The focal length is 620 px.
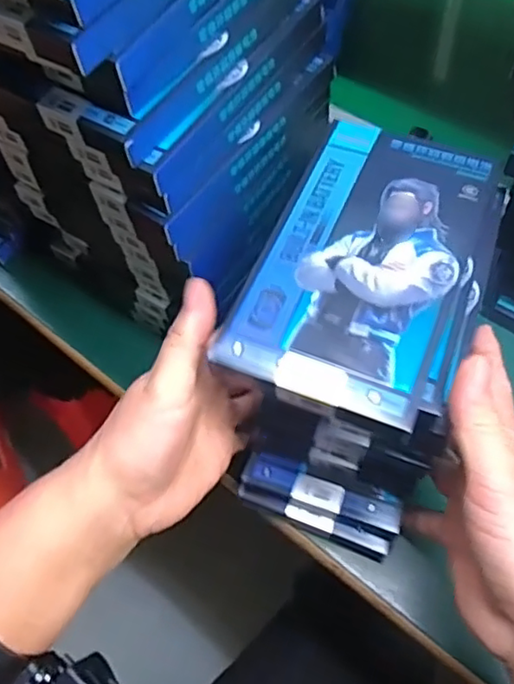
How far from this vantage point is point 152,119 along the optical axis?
1.014 ft

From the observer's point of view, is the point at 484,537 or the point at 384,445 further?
the point at 384,445

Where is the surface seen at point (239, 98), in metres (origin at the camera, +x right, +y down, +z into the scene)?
(-0.010, -0.136, 0.342)

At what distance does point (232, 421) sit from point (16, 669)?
0.541 feet

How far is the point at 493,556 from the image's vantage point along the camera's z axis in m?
0.244

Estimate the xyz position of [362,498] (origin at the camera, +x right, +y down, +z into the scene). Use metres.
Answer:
(0.062, 0.092, 0.362)

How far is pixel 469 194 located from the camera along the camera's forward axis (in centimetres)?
31.2

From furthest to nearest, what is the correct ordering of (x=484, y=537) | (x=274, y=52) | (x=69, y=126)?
(x=274, y=52) > (x=69, y=126) > (x=484, y=537)

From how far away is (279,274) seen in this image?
0.298m

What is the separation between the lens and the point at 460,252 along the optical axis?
0.977 feet

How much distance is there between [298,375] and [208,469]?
0.101m

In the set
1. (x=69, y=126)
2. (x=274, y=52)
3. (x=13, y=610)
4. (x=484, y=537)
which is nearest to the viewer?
(x=484, y=537)

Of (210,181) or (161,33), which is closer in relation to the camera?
(161,33)

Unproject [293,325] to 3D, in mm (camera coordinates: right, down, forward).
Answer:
(17, -8, 284)

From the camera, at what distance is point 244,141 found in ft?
1.174

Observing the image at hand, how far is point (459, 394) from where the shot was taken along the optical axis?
0.865ft

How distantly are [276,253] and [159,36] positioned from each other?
0.117 metres

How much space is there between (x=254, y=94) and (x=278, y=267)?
0.387 ft

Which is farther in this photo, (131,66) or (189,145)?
(189,145)

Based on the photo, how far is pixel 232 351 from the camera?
283 mm

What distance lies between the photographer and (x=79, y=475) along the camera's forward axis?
0.975 ft

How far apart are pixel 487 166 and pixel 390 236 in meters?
0.070

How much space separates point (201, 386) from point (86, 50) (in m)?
0.169
